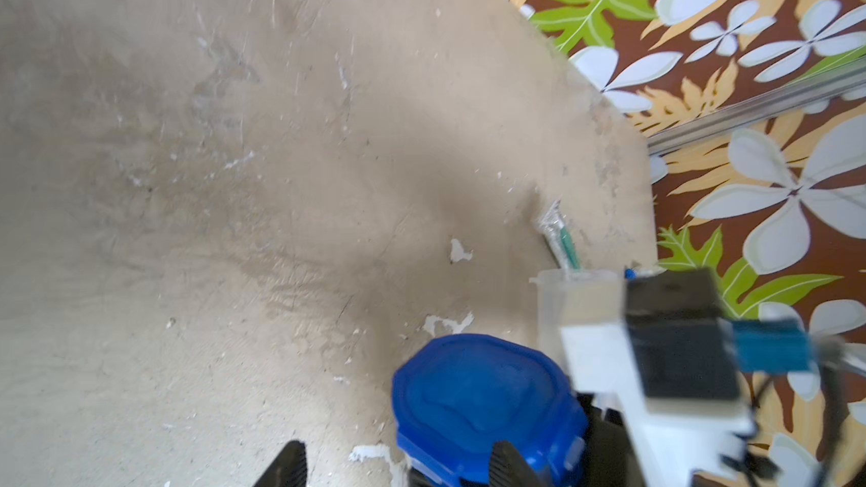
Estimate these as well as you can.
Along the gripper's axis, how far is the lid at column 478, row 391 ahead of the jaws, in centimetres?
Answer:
Approx. 6.1 cm.
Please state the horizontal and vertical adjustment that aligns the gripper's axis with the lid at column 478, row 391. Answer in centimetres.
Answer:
The gripper should go 3.7 cm right and 3.7 cm down.
